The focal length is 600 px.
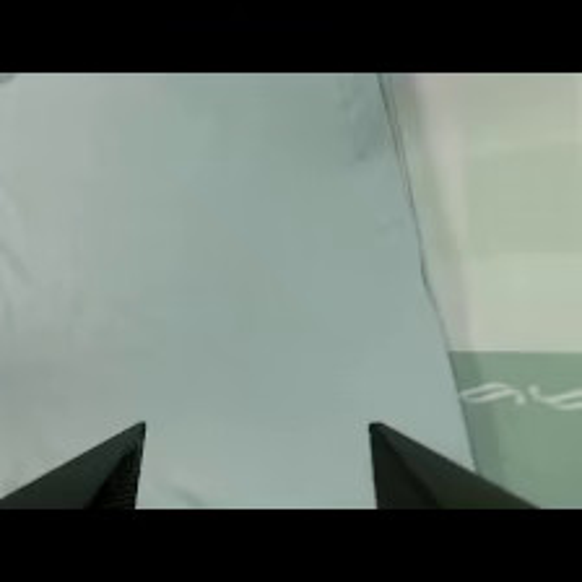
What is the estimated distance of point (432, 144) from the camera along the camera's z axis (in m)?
0.245

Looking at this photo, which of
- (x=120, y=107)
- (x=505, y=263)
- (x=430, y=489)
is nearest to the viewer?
(x=430, y=489)

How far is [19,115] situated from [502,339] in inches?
12.99

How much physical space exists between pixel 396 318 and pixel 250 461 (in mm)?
140

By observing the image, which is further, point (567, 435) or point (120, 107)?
point (120, 107)

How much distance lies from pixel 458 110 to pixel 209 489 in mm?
271

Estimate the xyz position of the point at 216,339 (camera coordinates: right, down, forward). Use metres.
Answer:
(-0.021, 0.009, 0.351)

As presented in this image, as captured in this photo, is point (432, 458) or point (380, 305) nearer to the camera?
point (432, 458)

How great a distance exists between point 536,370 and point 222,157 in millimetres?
182

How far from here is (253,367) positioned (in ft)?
1.112

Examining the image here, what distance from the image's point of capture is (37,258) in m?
0.434

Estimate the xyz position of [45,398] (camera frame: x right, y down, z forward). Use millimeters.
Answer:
(-167, 61, 481)

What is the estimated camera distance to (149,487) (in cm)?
42.2

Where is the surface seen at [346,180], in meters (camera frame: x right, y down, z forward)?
(0.043, -0.065, 0.273)

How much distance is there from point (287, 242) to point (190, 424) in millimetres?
147

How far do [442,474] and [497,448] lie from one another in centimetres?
12.8

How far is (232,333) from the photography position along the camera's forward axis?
0.343 meters

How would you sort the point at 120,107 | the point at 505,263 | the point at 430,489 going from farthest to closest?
the point at 120,107
the point at 505,263
the point at 430,489

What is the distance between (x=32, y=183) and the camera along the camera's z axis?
16.14 inches

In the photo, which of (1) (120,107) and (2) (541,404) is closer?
(2) (541,404)

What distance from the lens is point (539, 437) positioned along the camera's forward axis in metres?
0.251

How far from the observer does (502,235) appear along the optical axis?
0.239 m

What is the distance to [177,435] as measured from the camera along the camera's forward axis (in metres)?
0.398
